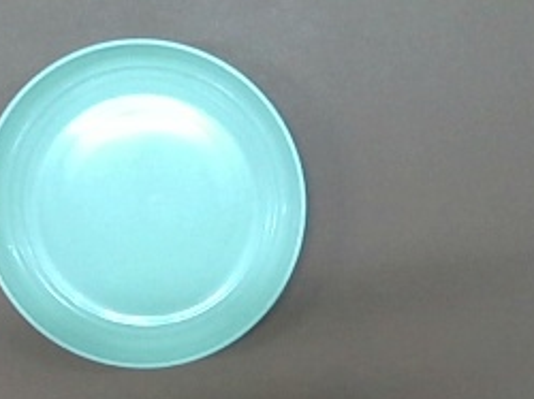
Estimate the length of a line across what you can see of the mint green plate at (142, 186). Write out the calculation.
Physical span ~ 19.6 cm
Opposite edges: (142, 39), (142, 365)
Apparent span = 365 - 39 = 326 px
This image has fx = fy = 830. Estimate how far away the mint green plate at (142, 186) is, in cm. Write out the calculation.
Depth = focal length * physical span / apparent span = 830 * 19.6 / 326 = 49.9 cm
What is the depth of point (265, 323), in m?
0.533
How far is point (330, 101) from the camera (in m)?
0.504
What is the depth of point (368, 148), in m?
0.509
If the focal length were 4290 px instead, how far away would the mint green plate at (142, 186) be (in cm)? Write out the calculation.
Depth = focal length * physical span / apparent span = 4290 * 19.6 / 326 = 257.9 cm
